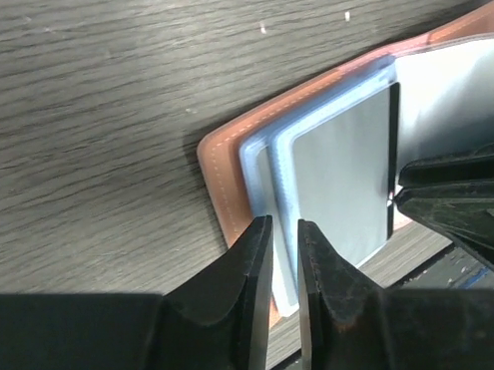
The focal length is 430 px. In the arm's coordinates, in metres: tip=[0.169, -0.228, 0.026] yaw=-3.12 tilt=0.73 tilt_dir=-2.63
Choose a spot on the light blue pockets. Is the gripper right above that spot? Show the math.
Light blue pockets: at (261, 167)
Going straight down, the gripper lands at: (273, 220)
Gap right in the image ~ -0.003 m
Gap up in the image ~ 0.022 m
Image right, in the arm's axes = (cos(yaw), sin(yaw)) = (cos(-3.12), sin(-3.12)) = (-1.000, -0.022)
Image up, in the arm's axes = (-sin(yaw), cos(yaw)) = (0.022, -1.000)
Move = gap right * image right + gap up * image up = -0.003 * (-1.000, -0.022) + 0.022 * (0.022, -1.000) = (0.003, -0.022) m
New position = tip + move = (0.169, -0.228) + (0.003, -0.022) = (0.172, -0.250) m
Length of the move = sqrt(0.003**2 + (-0.022)**2) = 0.022 m
Lined up (within 0.02 m)? 0.022 >= 0.02, so no
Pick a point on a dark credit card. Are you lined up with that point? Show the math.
Dark credit card: at (341, 182)
Going straight down, the gripper lands at: (273, 220)
Gap right in the image ~ 0.032 m
Gap up in the image ~ 0.004 m
Image right, in the arm's axes = (cos(yaw), sin(yaw)) = (cos(-3.12), sin(-3.12)) = (-1.000, -0.022)
Image up, in the arm's axes = (-sin(yaw), cos(yaw)) = (0.022, -1.000)
Move = gap right * image right + gap up * image up = 0.032 * (-1.000, -0.022) + 0.004 * (0.022, -1.000) = (-0.032, -0.005) m
New position = tip + move = (0.169, -0.228) + (-0.032, -0.005) = (0.137, -0.233) m
Length of the move = sqrt((-0.032)**2 + (-0.005)**2) = 0.032 m
Lined up (within 0.02 m)? 0.032 >= 0.02, so no
